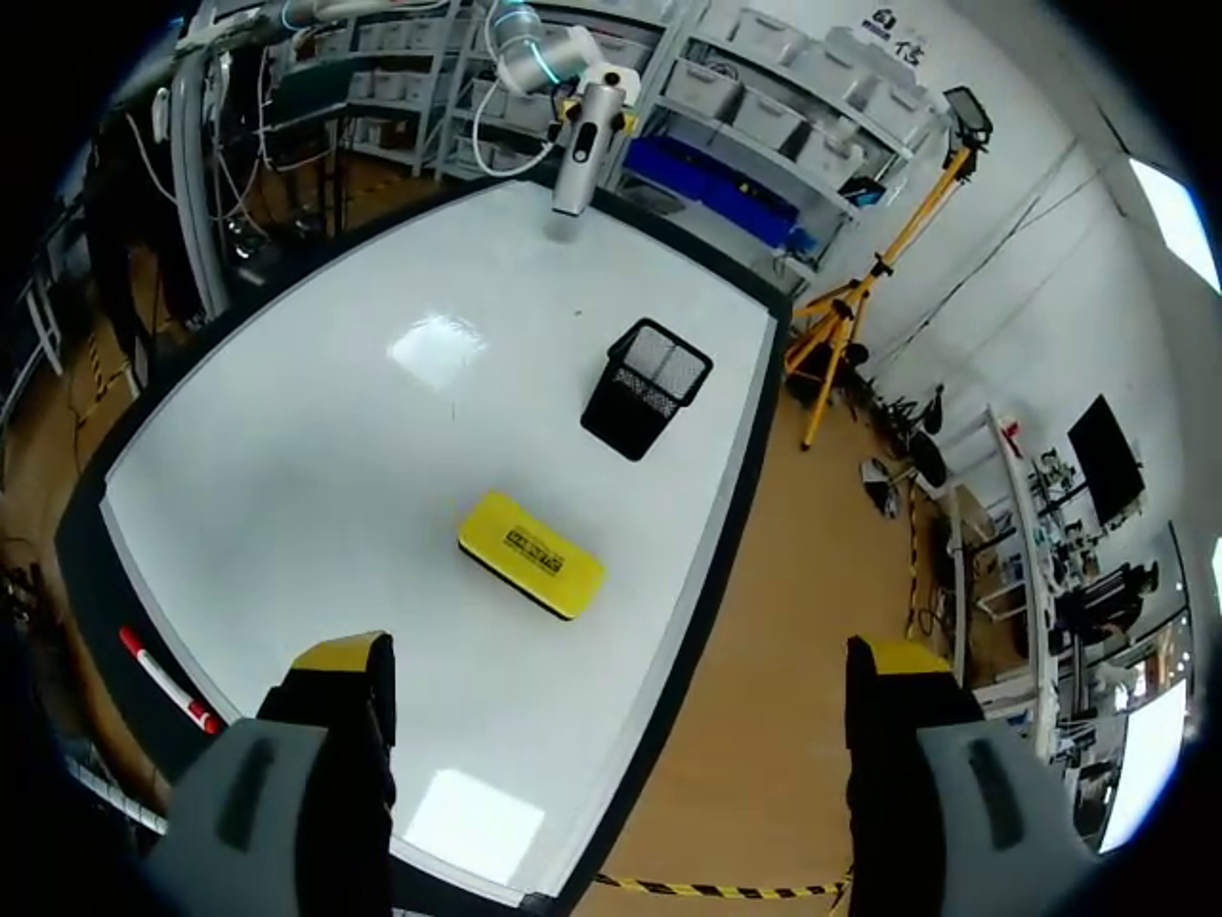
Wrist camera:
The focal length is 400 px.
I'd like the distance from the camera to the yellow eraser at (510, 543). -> 282mm
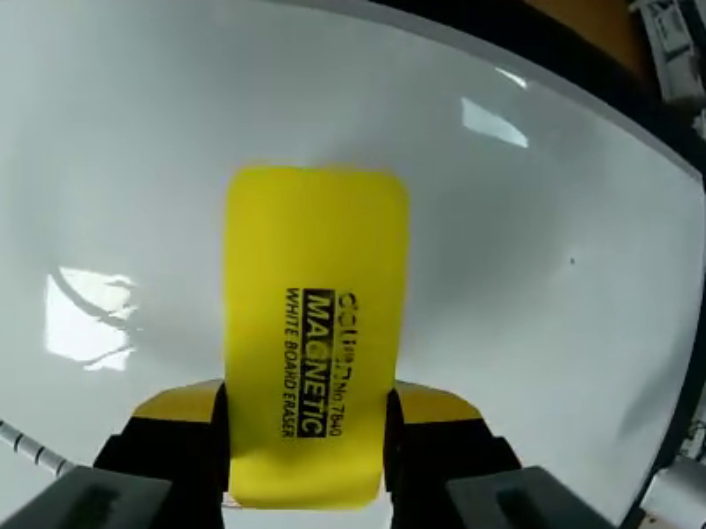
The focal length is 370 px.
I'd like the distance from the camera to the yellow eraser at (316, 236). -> 94mm
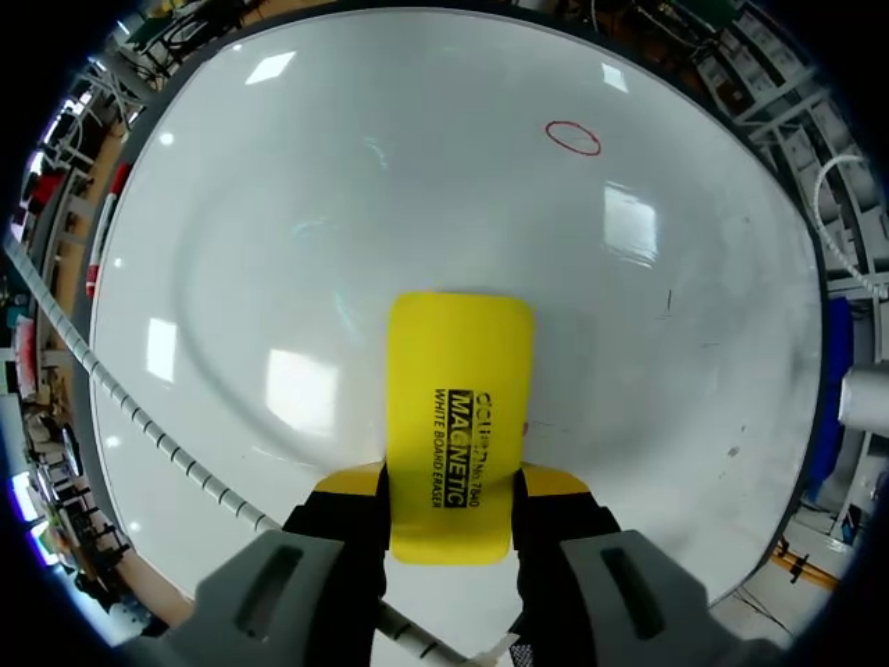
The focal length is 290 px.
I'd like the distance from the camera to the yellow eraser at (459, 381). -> 94mm
